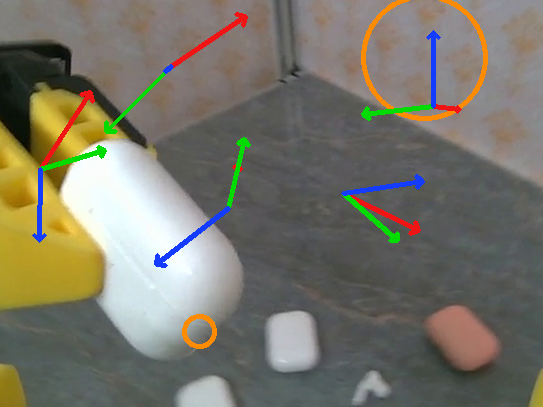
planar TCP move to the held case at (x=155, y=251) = Left by 3 cm, then up by 0 cm.
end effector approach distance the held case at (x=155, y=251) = 4 cm.
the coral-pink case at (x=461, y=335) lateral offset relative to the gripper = Right by 16 cm.
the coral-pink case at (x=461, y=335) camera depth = 45 cm.
